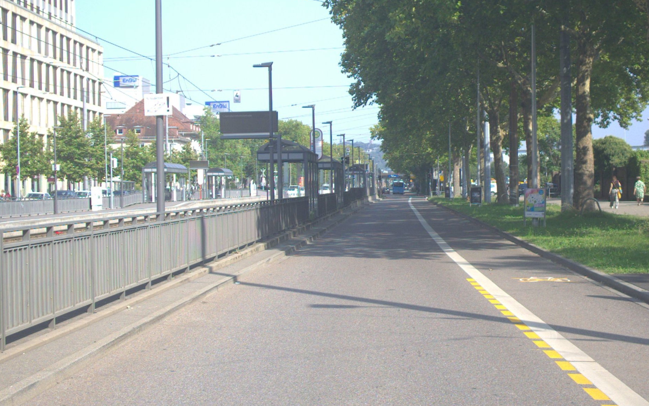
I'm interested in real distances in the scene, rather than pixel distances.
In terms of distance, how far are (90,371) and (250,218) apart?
14915 millimetres

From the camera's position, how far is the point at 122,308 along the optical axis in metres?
13.6

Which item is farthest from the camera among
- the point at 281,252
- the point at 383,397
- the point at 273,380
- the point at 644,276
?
the point at 281,252

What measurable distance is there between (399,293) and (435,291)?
2.88 feet

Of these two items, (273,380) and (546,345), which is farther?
(546,345)

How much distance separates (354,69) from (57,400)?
61.1 metres

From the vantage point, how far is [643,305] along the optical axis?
1645 centimetres

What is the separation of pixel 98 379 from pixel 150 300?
202 inches

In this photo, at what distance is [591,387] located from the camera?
31.3 feet

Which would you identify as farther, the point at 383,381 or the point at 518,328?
the point at 518,328

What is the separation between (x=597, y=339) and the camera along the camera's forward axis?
12.6 meters

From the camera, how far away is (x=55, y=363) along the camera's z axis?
32.0ft

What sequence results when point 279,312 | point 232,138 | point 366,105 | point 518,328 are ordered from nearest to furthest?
point 518,328
point 279,312
point 232,138
point 366,105

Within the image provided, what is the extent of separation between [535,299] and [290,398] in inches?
346

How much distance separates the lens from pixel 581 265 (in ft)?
73.3

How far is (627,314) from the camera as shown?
1519cm

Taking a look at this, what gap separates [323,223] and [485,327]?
99.9 ft

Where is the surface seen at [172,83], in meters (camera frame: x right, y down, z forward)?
(-2.17, -1.69, 17.03)

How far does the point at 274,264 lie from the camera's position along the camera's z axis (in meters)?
23.6

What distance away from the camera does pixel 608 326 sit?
13910 millimetres

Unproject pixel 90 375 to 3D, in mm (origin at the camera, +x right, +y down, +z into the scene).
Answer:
(-1866, 1370, 9507)

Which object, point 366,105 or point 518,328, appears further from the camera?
point 366,105

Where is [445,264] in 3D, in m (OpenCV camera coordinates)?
(2.49, 1.25, 24.45)
